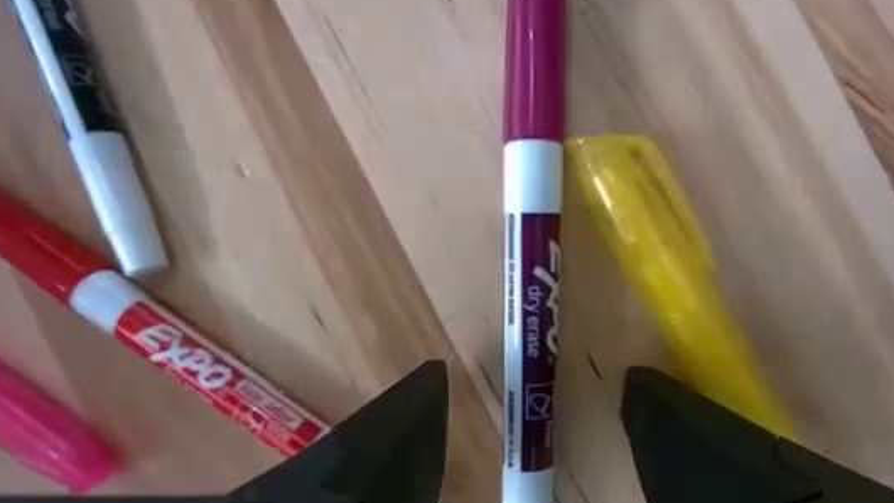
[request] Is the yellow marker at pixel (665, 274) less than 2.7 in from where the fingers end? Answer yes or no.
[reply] yes
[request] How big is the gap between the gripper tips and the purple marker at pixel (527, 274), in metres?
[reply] 0.025 m
